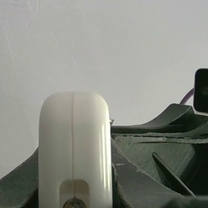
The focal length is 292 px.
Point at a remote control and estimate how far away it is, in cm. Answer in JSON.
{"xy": [75, 136], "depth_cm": 6.5}
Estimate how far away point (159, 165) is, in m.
0.18
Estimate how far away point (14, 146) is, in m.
0.68
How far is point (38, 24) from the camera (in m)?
0.69
